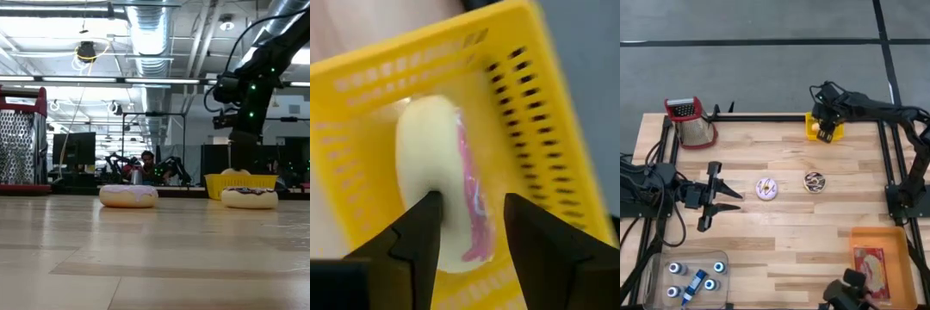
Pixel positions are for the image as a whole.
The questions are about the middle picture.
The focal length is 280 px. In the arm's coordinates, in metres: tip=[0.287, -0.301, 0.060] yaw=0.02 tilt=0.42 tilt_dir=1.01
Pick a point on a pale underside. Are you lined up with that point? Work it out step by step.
Pale underside: pixel (429, 176)
Spot straight below the gripper: (472, 203)
Offset right in the picture ≈ -0.016 m
Offset up in the picture ≈ 0.010 m
Picture right, in the arm's axes = (cos(yaw), sin(yaw)) = (cos(0.02), sin(0.02)) = (1.000, 0.020)
Picture up, in the arm's axes = (-sin(yaw), cos(yaw)) = (-0.020, 1.000)
Move = offset right × picture right + offset up × picture up = -0.016 × (1.000, 0.020) + 0.010 × (-0.020, 1.000) = (-0.016, 0.010) m
New position = tip + move = (0.287, -0.301) + (-0.016, 0.010) = (0.271, -0.291) m
Distance to move = √((-0.016)² + 0.010²) = 0.019 m
Lined up (within 0.02 m)? 0.019 < 0.02, so yes
